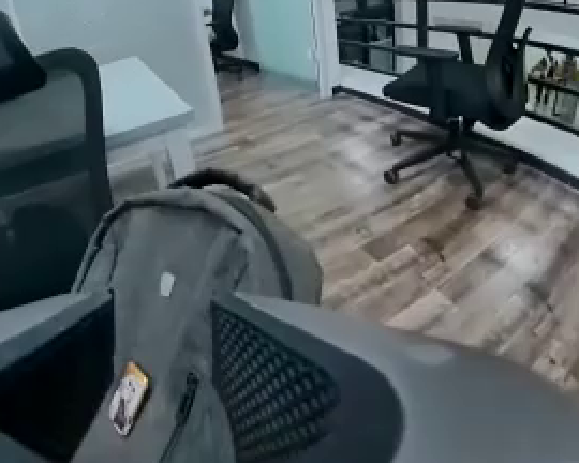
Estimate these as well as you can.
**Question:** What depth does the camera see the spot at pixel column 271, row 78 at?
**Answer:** 3.10 metres

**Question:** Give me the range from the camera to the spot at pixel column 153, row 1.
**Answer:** 1.49 metres

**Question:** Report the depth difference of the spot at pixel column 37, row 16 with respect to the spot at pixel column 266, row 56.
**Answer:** -1.81 metres

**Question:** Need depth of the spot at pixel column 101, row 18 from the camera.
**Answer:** 1.37 metres

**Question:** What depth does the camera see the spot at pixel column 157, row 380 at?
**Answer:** 0.28 metres

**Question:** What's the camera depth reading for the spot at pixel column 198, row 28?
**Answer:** 1.74 metres

